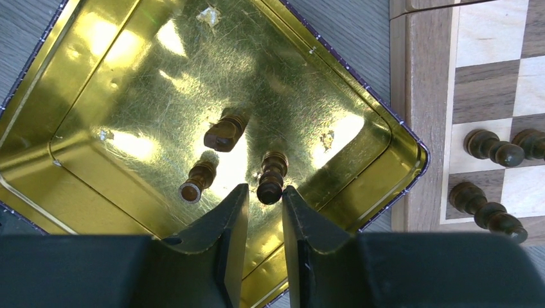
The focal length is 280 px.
Which is closer, the gold tray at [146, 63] or the checkered wooden board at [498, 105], to the gripper fingertips?
Answer:
the gold tray
